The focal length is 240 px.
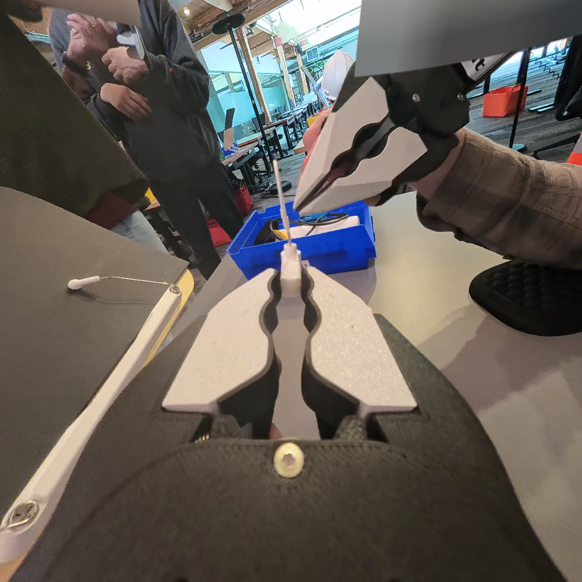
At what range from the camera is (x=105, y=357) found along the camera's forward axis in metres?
0.209

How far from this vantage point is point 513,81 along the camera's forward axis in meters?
3.914

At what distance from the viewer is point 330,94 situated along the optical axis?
1.382 m

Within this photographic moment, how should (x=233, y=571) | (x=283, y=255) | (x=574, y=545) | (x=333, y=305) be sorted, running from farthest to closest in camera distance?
(x=574, y=545)
(x=283, y=255)
(x=333, y=305)
(x=233, y=571)

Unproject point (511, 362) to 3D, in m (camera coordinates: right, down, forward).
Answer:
(0.250, 0.082, 0.277)

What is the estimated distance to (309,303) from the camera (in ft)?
0.329

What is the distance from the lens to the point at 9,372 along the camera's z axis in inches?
6.92

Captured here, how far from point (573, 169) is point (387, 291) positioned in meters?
0.246

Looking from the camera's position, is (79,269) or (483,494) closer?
(483,494)

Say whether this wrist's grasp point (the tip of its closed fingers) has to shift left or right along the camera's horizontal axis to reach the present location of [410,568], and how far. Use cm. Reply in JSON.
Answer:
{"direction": "right", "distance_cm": 1.8}

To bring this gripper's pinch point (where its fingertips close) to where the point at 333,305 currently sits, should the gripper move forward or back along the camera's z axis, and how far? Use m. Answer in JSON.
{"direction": "back", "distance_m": 0.045}

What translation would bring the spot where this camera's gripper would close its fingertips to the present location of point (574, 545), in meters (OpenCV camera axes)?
(0.201, 0.192, 0.031)

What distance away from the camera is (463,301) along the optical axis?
0.359m

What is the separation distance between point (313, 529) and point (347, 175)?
16.0 centimetres

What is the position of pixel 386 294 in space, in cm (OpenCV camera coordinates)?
(16.3, 0.6, 41.9)

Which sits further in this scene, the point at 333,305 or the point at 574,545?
the point at 574,545

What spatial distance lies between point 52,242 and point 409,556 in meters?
0.372

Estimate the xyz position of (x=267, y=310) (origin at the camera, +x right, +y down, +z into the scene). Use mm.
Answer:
(-9, 8, 97)

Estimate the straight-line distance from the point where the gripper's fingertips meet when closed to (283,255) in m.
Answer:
0.012

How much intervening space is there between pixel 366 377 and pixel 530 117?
4.670m

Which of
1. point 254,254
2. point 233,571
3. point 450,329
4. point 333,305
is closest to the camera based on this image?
point 233,571

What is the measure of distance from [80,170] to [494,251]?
0.541 metres

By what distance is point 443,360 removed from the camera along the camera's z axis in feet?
0.991

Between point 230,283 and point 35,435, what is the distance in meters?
0.468

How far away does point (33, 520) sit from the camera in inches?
5.04

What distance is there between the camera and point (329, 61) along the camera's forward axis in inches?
53.55

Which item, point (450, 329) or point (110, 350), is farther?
point (450, 329)
